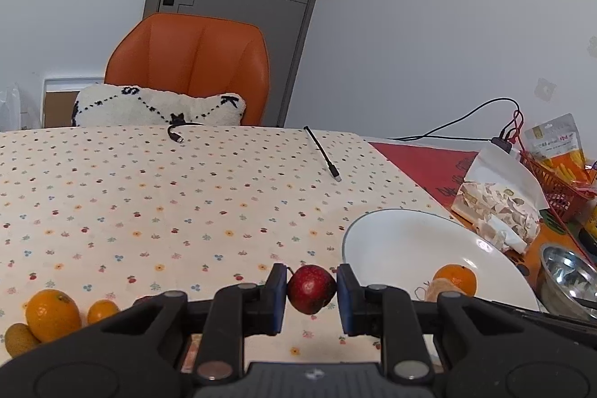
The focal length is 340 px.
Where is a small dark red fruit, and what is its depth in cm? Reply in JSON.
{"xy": [310, 288], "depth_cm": 13.0}
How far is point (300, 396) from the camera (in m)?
0.053
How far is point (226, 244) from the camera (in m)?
0.296
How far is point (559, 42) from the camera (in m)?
0.652
